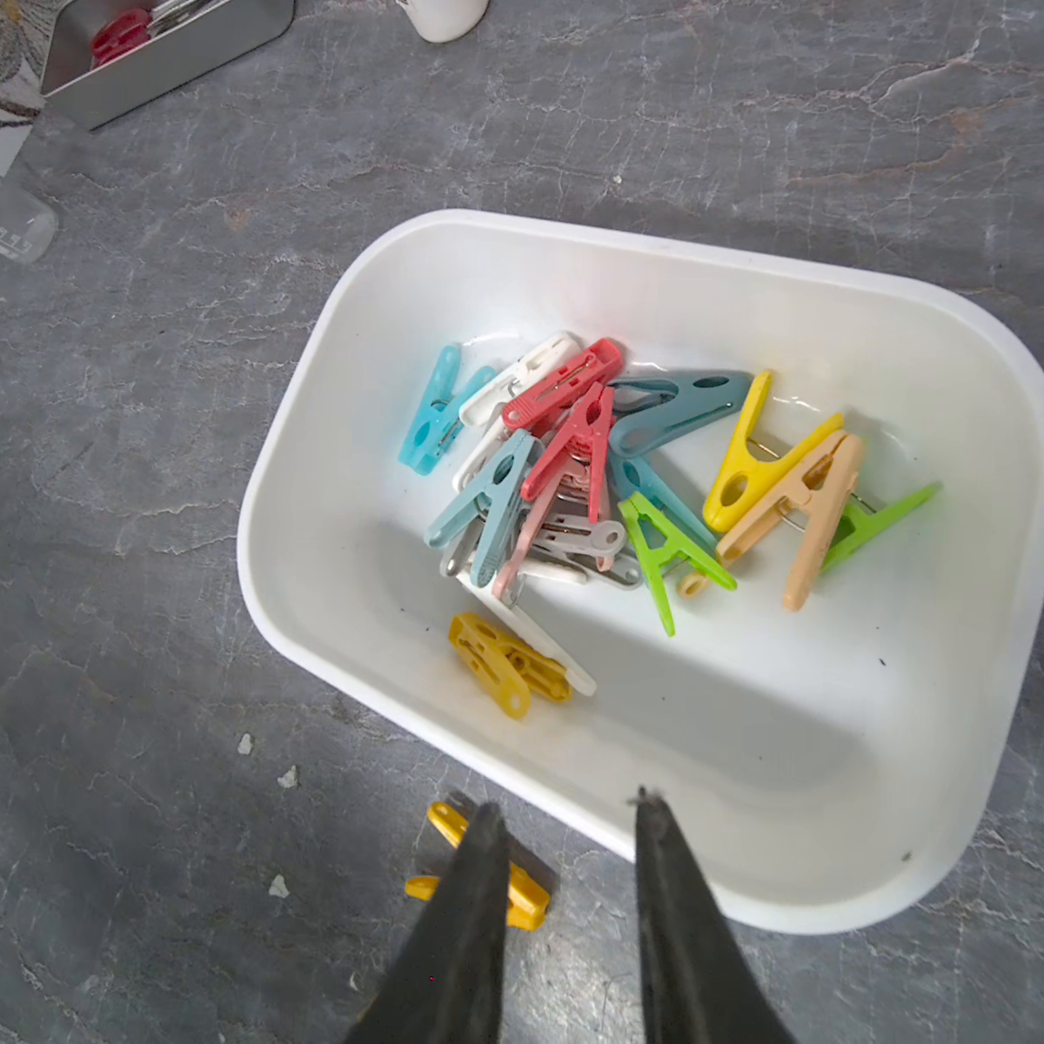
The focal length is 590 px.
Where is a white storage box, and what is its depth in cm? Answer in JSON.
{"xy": [290, 434], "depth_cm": 22.6}
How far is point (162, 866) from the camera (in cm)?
27.9
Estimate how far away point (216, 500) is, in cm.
32.2
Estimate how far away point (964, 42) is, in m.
0.245
